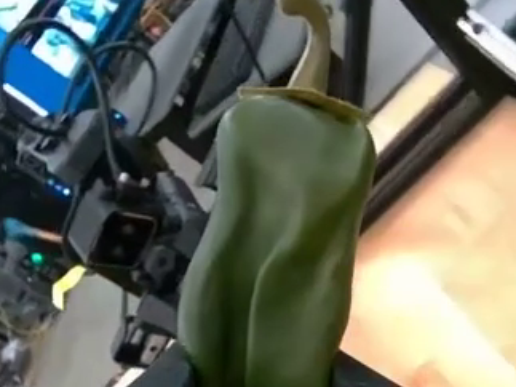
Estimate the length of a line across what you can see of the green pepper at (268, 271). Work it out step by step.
Real size ≈ 2.9 cm
Edges: (194, 260), (350, 284)
Apparent size = √((350 - 194)² + (284 - 260)²) = 158 px
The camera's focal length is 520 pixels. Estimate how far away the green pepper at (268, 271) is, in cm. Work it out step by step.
Distance from the camera = focal length · real size / apparent size = 520 · 2.9 / 158 = 9.5 cm
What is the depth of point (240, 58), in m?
1.064
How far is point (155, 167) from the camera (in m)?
0.446
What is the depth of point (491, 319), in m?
0.433
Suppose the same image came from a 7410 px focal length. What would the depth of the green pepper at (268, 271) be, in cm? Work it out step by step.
Distance from the camera = focal length · real size / apparent size = 7410 · 2.9 / 158 = 136.0 cm
